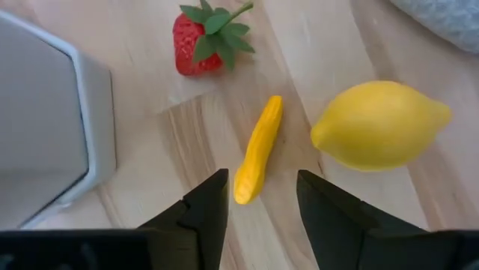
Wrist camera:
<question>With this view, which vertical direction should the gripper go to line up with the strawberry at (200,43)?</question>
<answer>Up</answer>
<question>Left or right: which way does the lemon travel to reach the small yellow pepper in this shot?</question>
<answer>Left</answer>
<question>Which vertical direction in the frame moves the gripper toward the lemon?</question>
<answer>Up</answer>
